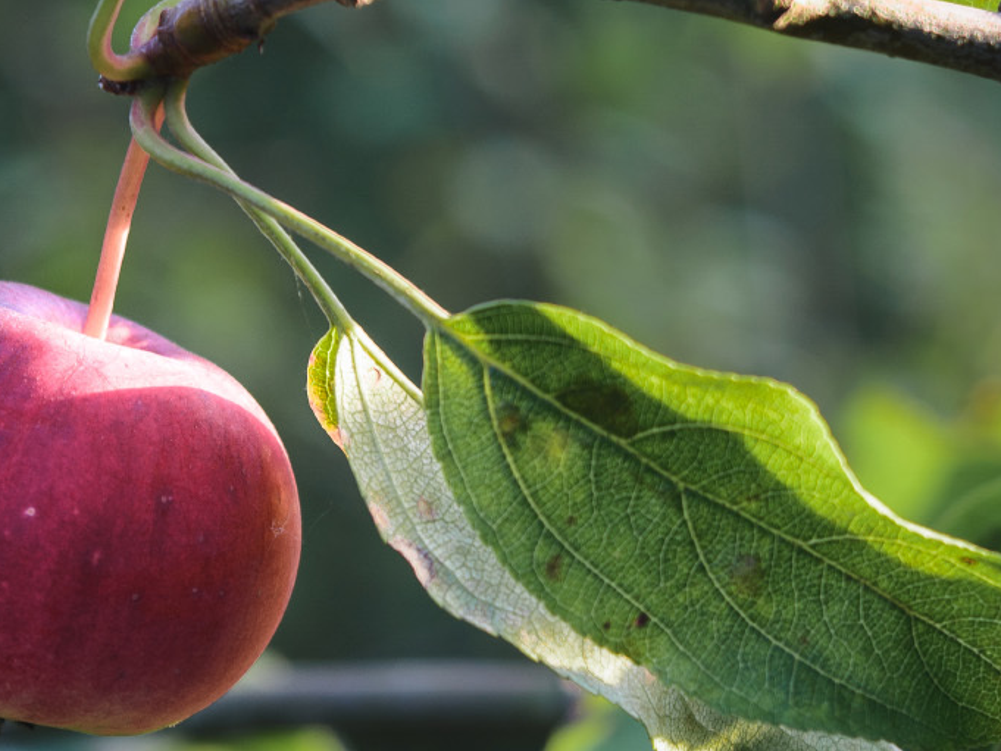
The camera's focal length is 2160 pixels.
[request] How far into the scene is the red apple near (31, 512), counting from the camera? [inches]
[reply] About 7.8 in.
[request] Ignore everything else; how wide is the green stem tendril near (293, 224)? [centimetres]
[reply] About 0.2 cm.
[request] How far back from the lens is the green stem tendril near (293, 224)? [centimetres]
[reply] About 19.4 cm.
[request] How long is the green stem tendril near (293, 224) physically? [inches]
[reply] About 1.3 in.
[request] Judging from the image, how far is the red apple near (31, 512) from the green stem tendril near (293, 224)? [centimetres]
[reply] About 3.6 cm.
